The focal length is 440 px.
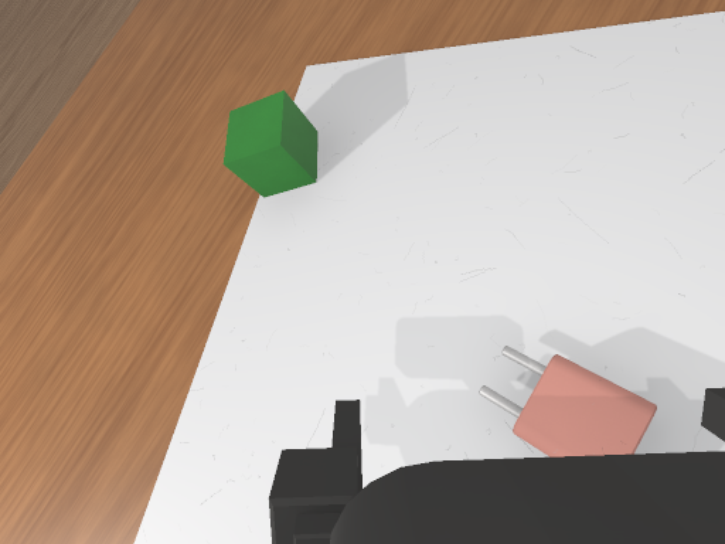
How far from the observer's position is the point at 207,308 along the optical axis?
28.2 cm

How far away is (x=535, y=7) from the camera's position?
0.26 meters

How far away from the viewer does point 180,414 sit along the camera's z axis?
0.26m

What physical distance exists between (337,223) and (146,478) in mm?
184

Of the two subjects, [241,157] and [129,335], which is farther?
[129,335]

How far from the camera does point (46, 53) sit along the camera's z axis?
2.17m

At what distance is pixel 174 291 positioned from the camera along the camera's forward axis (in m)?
0.30

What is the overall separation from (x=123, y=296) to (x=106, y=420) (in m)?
0.09

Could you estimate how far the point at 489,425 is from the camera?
0.19m

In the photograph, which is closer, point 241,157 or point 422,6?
point 241,157

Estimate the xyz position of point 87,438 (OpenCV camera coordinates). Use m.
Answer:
(-0.178, 0.107, 0.286)

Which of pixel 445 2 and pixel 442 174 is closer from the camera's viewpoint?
pixel 442 174

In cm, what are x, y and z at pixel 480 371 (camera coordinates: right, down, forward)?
(5.2, 4.4, 19.6)

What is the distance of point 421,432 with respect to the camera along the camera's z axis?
198 millimetres

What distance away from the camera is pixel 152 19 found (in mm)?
457

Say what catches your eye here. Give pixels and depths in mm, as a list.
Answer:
- plug [575, 411]: 158 mm
- cube [272, 145]: 247 mm

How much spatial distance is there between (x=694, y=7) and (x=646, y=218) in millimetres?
117

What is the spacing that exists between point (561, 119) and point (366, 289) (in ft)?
0.43
